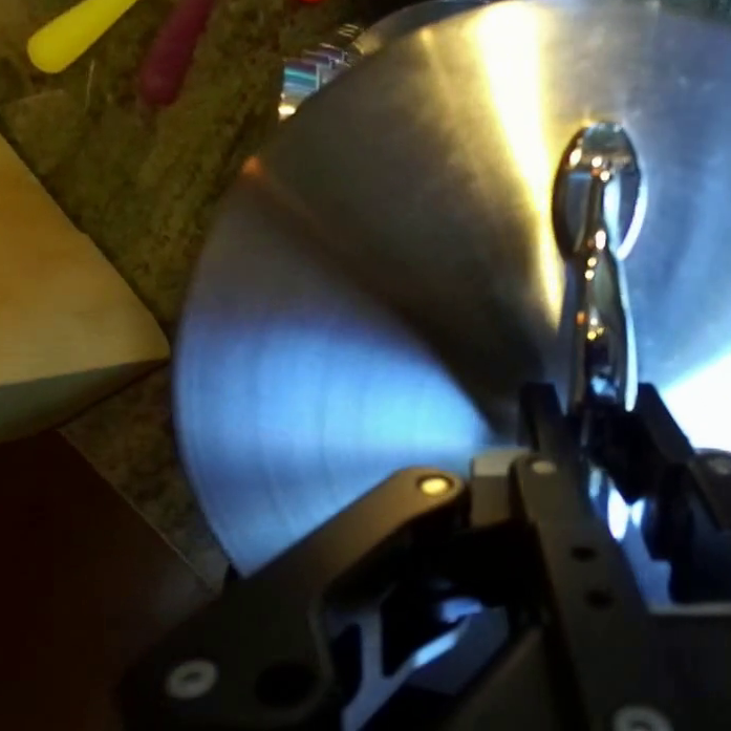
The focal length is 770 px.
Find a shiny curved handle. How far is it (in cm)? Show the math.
Pixel: (600, 187)
Endpoints: (598, 123), (598, 406)
Size in the image = 406 - 123 = 283 px
Physical size ≈ 6.0 cm
Distance from the camera = focal length × physical size / size in the image = 770 × 6.0 / 283 = 16.3 cm
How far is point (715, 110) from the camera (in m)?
0.166
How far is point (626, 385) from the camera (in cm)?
15.8
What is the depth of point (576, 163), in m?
0.161
